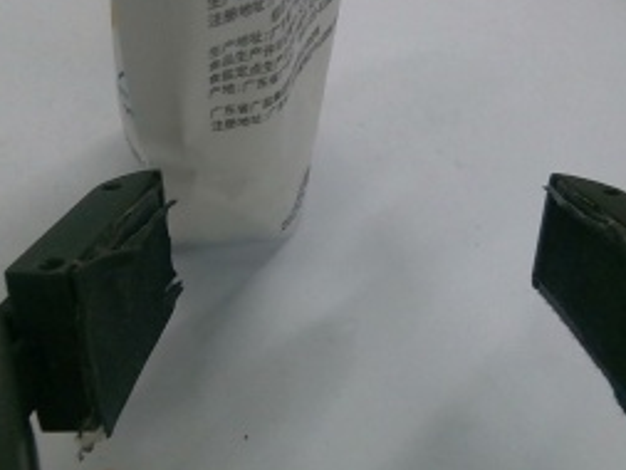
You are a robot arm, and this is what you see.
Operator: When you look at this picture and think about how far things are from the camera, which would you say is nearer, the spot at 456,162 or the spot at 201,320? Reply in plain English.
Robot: The spot at 201,320 is nearer.
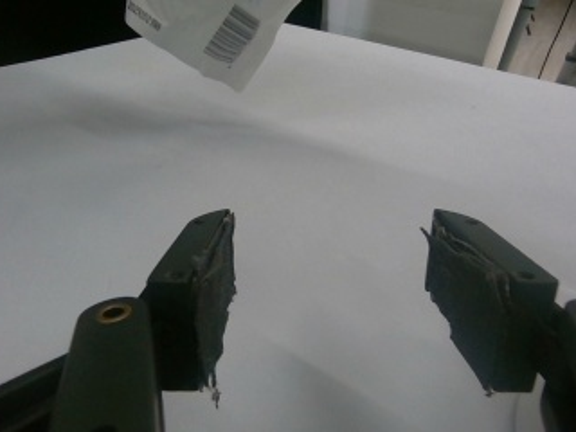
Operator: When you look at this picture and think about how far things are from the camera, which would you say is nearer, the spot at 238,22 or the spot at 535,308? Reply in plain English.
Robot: The spot at 535,308 is nearer.
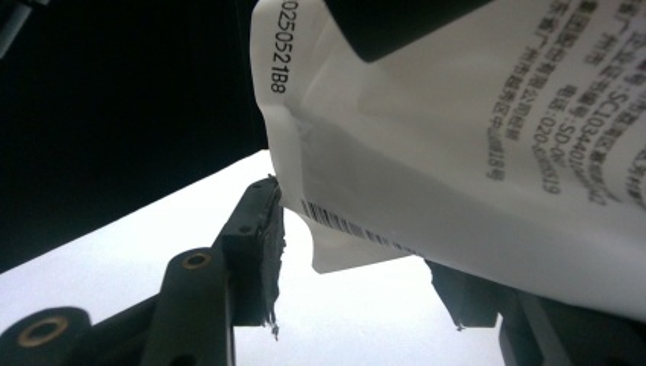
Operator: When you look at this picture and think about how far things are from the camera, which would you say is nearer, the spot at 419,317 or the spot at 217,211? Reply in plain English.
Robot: The spot at 419,317 is nearer.
